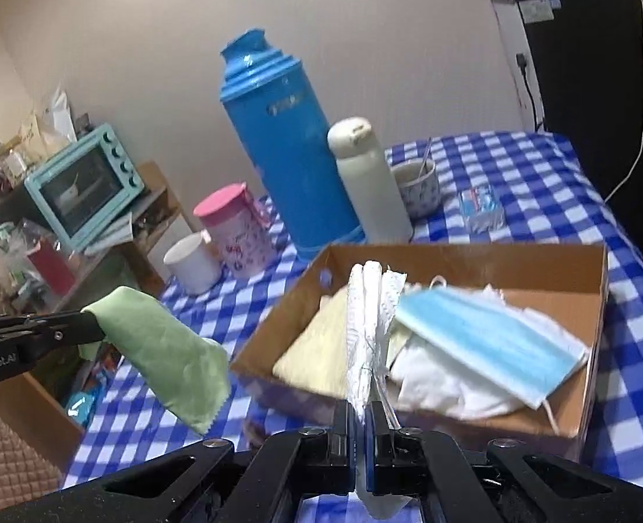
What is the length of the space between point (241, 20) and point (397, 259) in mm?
1036

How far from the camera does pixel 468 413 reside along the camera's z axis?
34.1cm

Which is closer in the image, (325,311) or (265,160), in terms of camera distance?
(325,311)

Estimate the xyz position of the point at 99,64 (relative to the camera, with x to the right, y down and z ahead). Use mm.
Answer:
(-787, -708, 1283)

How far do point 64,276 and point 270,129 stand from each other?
2.707ft

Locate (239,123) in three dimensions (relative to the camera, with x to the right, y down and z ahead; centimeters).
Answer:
(-11.5, -19.2, 57.9)

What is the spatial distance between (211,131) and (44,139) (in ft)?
1.88

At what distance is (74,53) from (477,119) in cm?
140.2

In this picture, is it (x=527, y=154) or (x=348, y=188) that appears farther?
(x=527, y=154)

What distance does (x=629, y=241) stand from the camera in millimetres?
444

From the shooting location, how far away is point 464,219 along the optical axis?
0.57 metres

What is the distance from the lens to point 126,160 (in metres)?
1.43

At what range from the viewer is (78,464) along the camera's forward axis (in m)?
0.51

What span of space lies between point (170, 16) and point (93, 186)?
0.61m

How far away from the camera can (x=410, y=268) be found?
1.675 feet

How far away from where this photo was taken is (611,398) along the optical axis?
11.56 inches

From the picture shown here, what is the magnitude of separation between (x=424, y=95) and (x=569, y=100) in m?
0.47

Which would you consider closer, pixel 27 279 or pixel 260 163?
pixel 260 163

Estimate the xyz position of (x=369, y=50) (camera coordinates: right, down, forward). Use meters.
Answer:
(0.128, -0.621, 1.165)

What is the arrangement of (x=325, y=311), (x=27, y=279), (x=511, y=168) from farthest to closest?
(x=27, y=279) → (x=511, y=168) → (x=325, y=311)

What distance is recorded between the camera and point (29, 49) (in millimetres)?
1257

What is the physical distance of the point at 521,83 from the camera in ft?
3.34

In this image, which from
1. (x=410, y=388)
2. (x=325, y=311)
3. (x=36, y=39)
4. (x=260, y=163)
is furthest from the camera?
(x=36, y=39)
